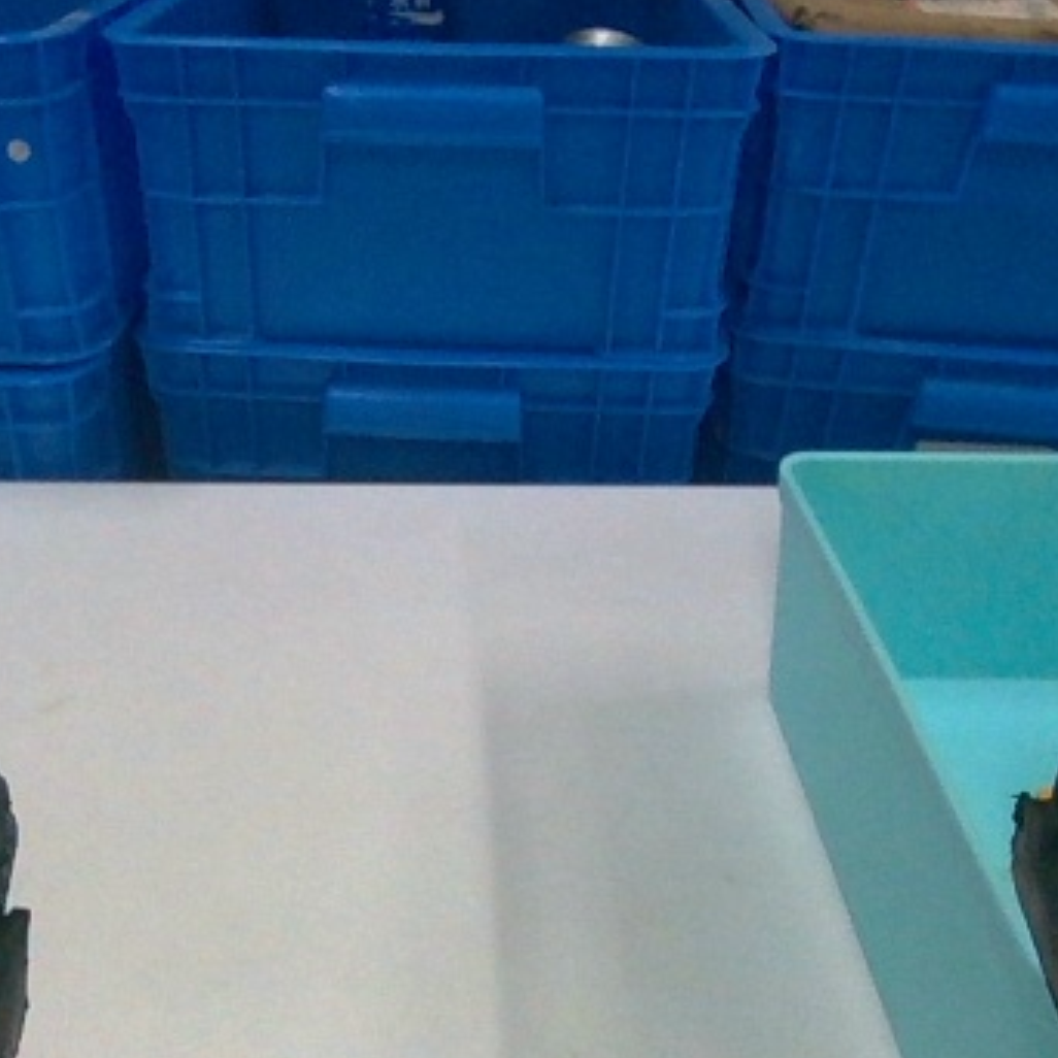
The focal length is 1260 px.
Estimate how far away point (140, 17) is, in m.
0.630
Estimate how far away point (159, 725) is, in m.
0.479
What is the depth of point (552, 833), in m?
0.429
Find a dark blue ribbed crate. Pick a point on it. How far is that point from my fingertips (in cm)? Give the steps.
Where the fingertips would meet: at (533, 780), depth ≈ 10.0 cm
Dark blue ribbed crate: at (249, 409), depth ≈ 67.8 cm
Forward = object depth - fingertip depth = 67.8 - 10.0 = 57.8 cm
Right of the fingertips ≈ -10.4 cm
Down from the fingertips ≈ -7.0 cm
Total distance = √(forward² + right² + down²) = √(57.8² + (-10.4)² + (-7.0)²) = 59.1 cm
